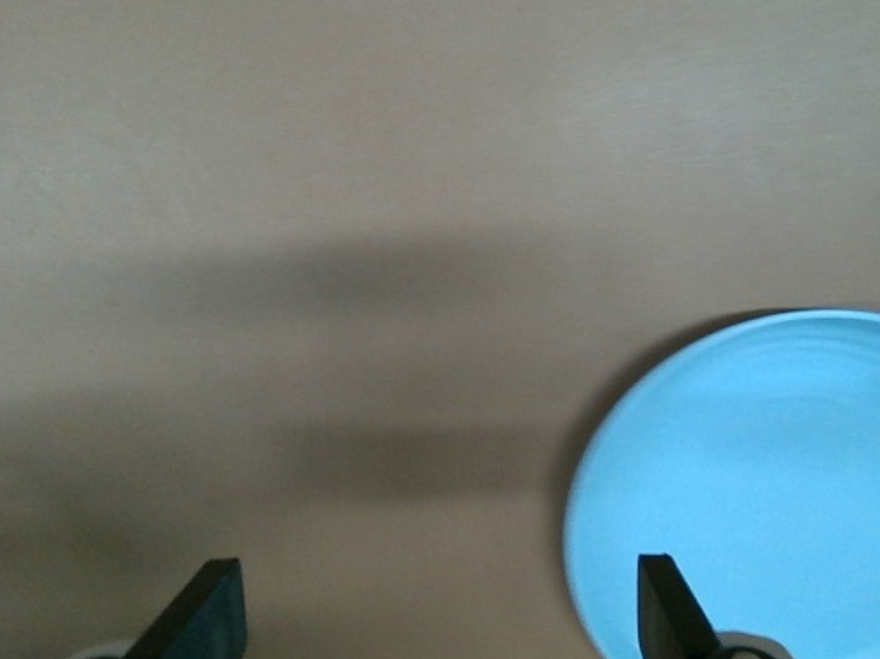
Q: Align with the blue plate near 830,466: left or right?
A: right
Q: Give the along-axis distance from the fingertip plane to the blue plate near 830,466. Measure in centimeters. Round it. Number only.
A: 12
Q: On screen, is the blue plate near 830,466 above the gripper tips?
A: yes
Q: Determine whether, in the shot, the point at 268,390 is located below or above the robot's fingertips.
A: above
